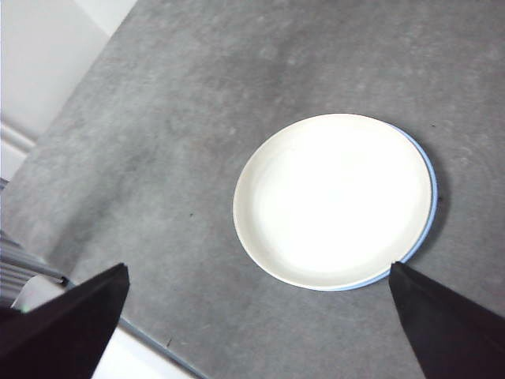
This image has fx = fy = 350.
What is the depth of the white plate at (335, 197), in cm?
37.8
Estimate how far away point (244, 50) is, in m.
0.592
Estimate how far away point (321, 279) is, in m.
0.355
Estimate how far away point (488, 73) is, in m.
0.389
